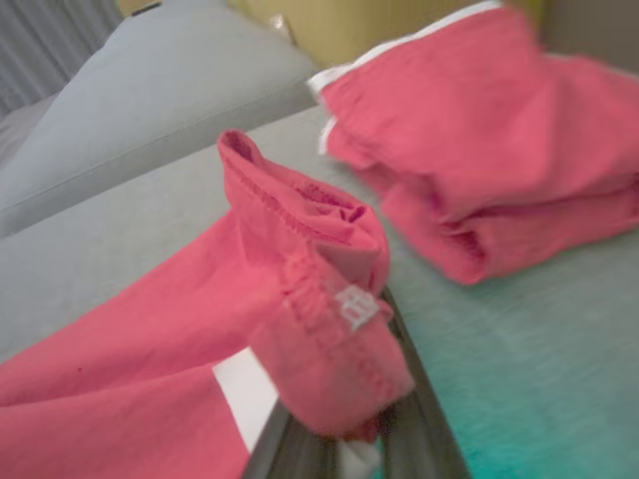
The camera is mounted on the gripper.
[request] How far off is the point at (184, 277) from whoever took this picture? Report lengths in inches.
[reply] about 5.6 inches
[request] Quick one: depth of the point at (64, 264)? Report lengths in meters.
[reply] about 0.216 meters
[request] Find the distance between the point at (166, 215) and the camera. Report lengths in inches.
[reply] about 8.9 inches
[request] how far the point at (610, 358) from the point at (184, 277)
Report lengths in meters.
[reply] about 0.160 meters
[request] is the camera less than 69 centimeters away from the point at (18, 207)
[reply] yes
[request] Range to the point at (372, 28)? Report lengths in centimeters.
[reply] about 44.3 centimeters
